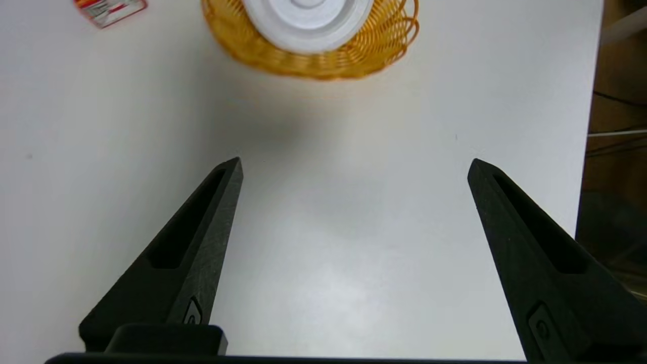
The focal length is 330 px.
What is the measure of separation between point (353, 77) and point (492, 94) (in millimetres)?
165

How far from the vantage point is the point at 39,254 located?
291 mm

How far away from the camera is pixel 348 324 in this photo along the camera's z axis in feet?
1.062

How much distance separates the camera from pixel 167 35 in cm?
31.1

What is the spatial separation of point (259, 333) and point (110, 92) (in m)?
0.267

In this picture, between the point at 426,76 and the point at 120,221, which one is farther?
the point at 426,76

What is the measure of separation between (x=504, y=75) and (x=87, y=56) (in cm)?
42.0

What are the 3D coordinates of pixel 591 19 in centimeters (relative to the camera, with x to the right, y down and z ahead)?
(30.3, -18.9, 37.2)

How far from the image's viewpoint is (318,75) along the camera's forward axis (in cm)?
30.5

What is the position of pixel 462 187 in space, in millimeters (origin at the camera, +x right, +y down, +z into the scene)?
(145, 3, 347)

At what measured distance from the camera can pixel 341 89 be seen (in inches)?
13.08

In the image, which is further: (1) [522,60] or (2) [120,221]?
(1) [522,60]

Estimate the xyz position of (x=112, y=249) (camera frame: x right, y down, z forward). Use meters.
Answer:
(-0.196, 0.061, 0.299)

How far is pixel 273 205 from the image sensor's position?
0.320 meters

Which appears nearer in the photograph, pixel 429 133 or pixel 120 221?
pixel 120 221

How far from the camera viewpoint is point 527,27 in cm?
36.2

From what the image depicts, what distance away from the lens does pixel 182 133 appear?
12.24 inches

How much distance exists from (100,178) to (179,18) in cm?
16.8

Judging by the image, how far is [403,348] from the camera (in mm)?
331

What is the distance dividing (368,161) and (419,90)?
9.3 centimetres

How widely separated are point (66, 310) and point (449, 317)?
0.366 m
